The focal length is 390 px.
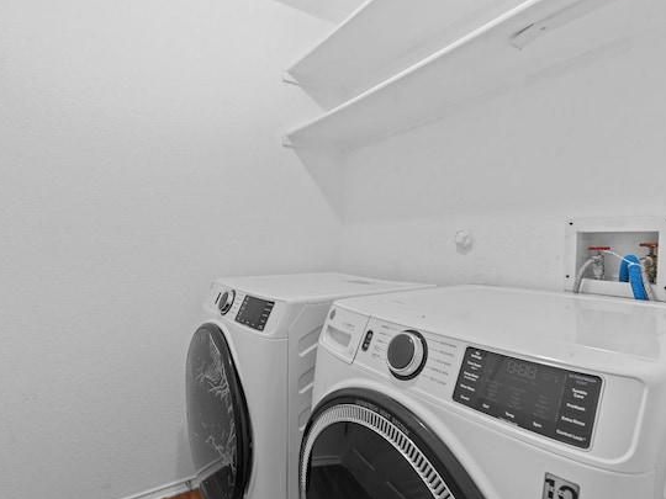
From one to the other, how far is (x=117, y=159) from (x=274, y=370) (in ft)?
3.71

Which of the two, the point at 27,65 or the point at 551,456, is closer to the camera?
the point at 551,456

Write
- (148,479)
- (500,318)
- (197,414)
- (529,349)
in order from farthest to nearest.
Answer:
(148,479), (197,414), (500,318), (529,349)

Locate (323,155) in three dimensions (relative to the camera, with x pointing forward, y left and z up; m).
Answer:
(2.11, 0.05, 0.51)

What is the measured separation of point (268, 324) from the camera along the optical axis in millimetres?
1094

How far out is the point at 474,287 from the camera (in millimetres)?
1310

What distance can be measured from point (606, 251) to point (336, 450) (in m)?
0.94

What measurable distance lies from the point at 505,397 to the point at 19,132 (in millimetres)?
1742

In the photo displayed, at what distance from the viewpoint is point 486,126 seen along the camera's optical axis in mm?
1435

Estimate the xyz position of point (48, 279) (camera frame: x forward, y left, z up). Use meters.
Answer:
(1.44, 1.09, -0.11)

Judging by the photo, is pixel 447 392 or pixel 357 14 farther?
pixel 357 14

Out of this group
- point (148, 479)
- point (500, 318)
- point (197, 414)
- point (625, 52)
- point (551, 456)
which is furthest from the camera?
point (148, 479)

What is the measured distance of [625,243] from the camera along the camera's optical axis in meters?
1.10

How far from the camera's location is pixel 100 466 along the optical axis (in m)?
1.55

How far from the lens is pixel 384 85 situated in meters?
1.33

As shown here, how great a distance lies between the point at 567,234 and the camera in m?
1.21

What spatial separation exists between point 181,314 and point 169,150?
2.39ft

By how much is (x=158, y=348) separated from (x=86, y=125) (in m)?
0.97

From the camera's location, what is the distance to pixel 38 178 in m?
1.41

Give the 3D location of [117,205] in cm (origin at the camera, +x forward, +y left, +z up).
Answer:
(157, 89, 18)

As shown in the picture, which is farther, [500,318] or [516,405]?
[500,318]

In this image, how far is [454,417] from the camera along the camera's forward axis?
59 cm

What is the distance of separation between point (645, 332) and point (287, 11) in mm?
2028
